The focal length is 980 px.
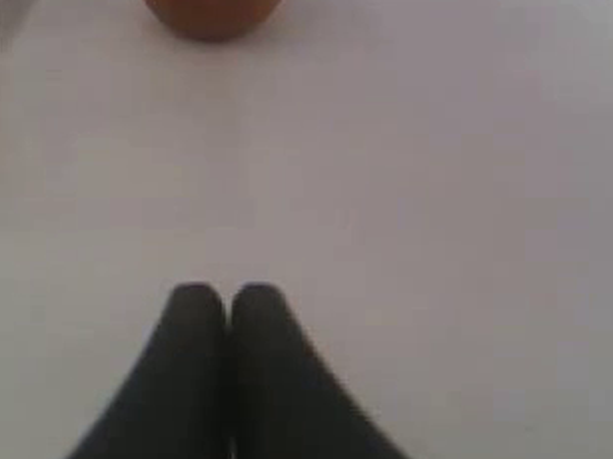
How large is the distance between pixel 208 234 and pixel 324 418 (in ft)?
0.893

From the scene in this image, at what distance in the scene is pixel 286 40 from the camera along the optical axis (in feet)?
1.538

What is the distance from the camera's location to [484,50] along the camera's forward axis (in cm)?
48.5

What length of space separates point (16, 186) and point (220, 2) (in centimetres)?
12.9

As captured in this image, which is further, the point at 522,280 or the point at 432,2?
the point at 432,2

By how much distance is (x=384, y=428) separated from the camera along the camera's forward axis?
307mm

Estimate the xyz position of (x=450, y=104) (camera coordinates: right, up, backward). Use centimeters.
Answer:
(6.4, 5.6, -44.6)

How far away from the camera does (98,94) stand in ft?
1.358

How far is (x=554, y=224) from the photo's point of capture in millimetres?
392

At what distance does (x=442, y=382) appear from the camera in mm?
325

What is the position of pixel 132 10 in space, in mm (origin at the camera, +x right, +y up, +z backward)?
(-85, 107, -471)

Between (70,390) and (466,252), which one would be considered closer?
(70,390)

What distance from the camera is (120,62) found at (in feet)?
1.426

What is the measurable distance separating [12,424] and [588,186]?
247mm

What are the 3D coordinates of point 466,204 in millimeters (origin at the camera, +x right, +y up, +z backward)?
(62, 10, -394)

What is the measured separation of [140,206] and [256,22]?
130 millimetres

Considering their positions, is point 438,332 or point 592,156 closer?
point 438,332

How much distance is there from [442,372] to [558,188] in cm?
11.8

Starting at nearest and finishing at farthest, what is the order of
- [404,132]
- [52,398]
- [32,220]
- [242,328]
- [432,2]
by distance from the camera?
[242,328], [52,398], [32,220], [404,132], [432,2]

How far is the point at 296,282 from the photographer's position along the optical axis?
34.7cm

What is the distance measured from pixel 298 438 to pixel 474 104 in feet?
1.242

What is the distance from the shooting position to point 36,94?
408 mm

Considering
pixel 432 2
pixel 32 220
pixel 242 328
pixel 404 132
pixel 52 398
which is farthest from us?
pixel 432 2
